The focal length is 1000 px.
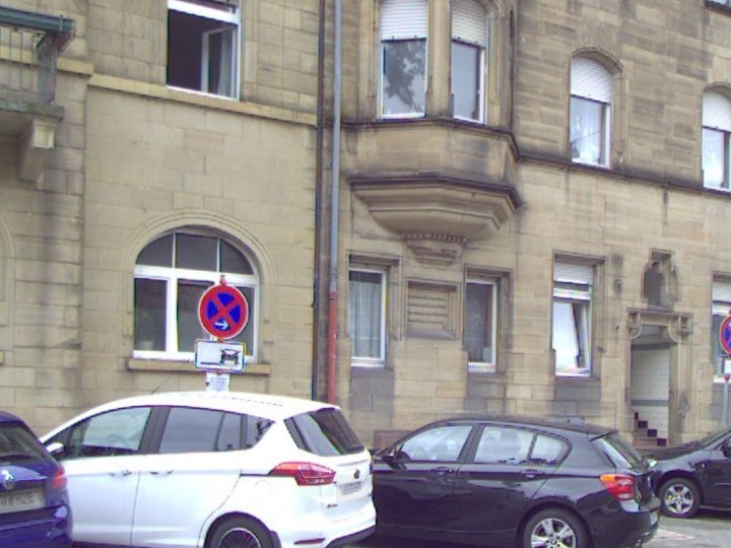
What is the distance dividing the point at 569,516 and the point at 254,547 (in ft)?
10.6

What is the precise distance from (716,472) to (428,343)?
198 inches

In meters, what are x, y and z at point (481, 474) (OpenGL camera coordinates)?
(1.17, -1.93, -9.88)

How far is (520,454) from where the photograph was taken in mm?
9996

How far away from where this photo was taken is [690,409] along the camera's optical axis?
19827 millimetres

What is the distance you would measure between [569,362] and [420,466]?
29.2ft

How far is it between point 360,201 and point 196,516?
8.49 m

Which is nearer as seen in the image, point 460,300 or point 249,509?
point 249,509

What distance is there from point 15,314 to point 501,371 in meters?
8.31

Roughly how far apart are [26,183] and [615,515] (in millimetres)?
8357

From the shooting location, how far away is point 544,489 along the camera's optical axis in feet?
31.6

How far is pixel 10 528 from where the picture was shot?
6853mm

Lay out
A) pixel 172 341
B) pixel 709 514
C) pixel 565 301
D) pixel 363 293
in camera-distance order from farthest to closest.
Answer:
pixel 565 301
pixel 363 293
pixel 172 341
pixel 709 514

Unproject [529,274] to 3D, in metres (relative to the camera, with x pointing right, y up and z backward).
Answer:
(2.90, -0.02, -17.84)

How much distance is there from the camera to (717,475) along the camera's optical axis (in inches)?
542

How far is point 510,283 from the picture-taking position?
57.9 feet

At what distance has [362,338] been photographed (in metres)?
16.4

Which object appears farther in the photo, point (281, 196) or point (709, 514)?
point (281, 196)

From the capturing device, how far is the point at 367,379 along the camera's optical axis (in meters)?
16.0

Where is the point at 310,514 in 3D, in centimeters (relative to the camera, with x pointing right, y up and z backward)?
(-46, -191, -813)

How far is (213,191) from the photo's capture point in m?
14.9

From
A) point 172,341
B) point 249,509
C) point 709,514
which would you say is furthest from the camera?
point 172,341

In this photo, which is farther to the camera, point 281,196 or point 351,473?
point 281,196
